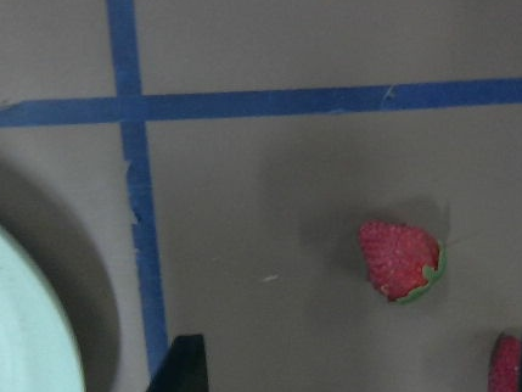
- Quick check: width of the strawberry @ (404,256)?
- 31 mm
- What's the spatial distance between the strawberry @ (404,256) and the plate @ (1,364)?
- 172 mm
